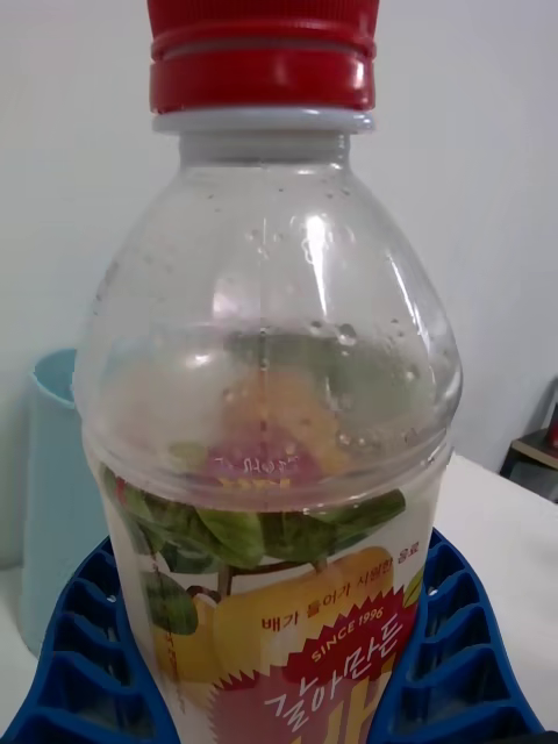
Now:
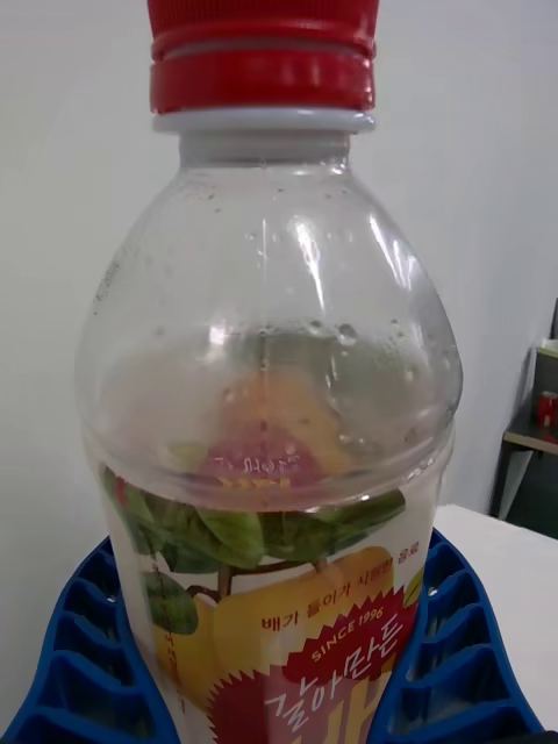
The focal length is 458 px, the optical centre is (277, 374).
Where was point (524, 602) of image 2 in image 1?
[466, 499]
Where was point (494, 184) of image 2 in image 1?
[520, 183]
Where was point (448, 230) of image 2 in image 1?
[466, 198]
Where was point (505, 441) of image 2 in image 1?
[512, 448]
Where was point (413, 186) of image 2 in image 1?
[438, 149]
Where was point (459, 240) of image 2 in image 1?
[477, 211]
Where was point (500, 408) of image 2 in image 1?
[510, 406]
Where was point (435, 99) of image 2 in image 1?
[466, 96]
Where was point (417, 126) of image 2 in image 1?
[448, 109]
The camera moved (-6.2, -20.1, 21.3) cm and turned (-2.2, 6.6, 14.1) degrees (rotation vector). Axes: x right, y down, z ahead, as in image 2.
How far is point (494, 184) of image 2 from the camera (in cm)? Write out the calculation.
Same point in image 1: (520, 183)
Lens distortion: small
Corrected for the turn = (520, 183) rotated by (2.2, -6.6, -14.1) degrees = (407, 126)
Parallax in x = 407 − 494 = -87 px
Pixels from centre = 407 − 277 = 130 px
Depth = (focal length × move right − pixels from centre × move ahead) ÷ parallax = (458 × (-6.2) − 130 × 21.3) ÷ (-87) = (-2839.6 − 2769) ÷ (-87) = -5608.6 ÷ (-87) = 64.5 cm
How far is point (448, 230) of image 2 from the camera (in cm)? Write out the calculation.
Same point in image 1: (466, 198)
Lens distortion: small
Corrected for the turn = (466, 198) rotated by (2.2, -6.6, -14.1) degrees = (361, 150)
Parallax in x = 361 − 448 = -87 px
Pixels from centre = 361 − 277 = 84 px
Depth = (focal length × move right − pixels from centre × move ahead) ÷ parallax = (458 × (-6.2) − 84 × 21.3) ÷ (-87) = (-2839.6 − 1789.2) ÷ (-87) = -4628.8 ÷ (-87) = 53.2 cm
